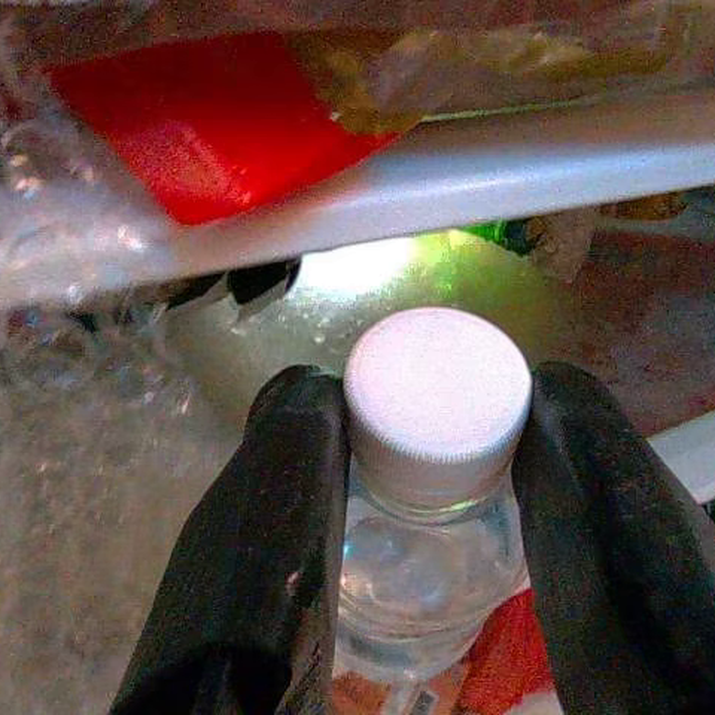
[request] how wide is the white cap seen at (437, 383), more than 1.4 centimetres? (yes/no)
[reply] yes
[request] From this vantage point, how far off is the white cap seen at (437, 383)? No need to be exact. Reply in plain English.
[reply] From where the picture was taken, the white cap seen at (437, 383) is about 9 centimetres away.
